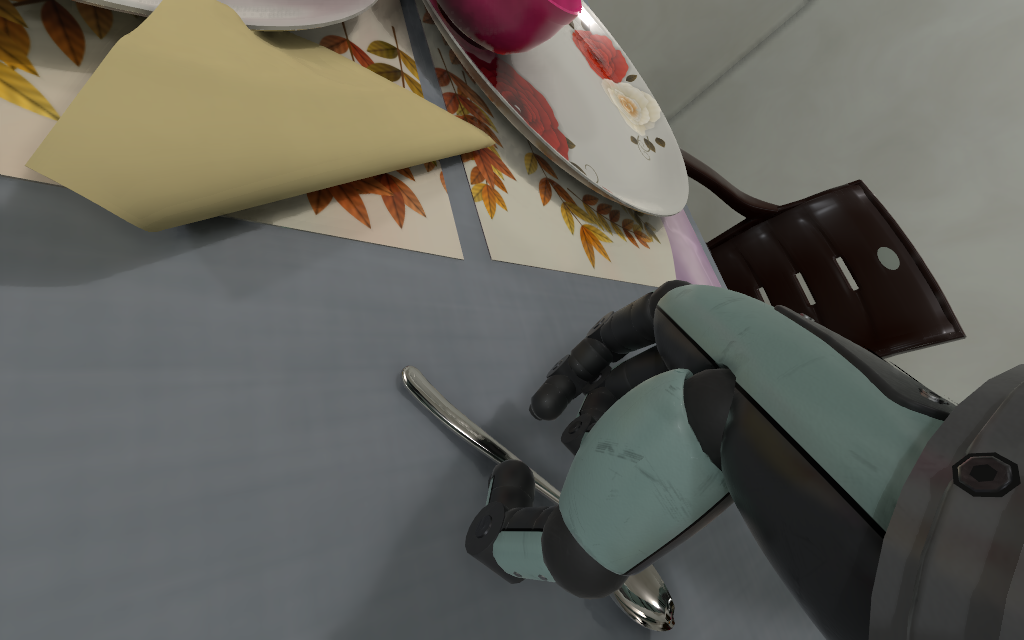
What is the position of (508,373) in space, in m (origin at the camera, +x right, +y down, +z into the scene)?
(-0.001, 0.022, 0.182)

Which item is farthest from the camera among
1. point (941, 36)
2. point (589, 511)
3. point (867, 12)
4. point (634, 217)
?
point (867, 12)

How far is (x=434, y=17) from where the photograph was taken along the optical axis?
0.236 meters

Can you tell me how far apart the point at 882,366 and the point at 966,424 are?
23mm

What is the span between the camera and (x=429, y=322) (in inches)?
6.59

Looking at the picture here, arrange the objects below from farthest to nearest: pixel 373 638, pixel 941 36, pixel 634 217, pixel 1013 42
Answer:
pixel 941 36
pixel 1013 42
pixel 634 217
pixel 373 638

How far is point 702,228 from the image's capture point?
2464 millimetres

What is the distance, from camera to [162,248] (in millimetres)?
120

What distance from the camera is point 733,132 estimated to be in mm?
2365

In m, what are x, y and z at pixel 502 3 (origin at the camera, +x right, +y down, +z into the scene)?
(-0.005, -0.170, 0.236)

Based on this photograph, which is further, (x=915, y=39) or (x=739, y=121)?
(x=739, y=121)

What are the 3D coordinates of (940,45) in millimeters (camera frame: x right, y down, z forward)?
(1739, -1114, 1778)

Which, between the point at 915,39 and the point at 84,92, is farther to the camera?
the point at 915,39

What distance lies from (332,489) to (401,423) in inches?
1.13

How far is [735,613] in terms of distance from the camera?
0.684ft

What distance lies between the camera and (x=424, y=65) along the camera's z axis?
245mm

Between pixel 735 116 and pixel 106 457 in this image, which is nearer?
pixel 106 457

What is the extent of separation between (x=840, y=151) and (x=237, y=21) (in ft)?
8.360

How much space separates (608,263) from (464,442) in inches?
6.59

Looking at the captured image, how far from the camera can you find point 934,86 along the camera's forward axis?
1.785 m

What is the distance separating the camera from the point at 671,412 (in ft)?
0.240

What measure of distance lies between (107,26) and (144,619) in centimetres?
16.7

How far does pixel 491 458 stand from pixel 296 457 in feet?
0.202
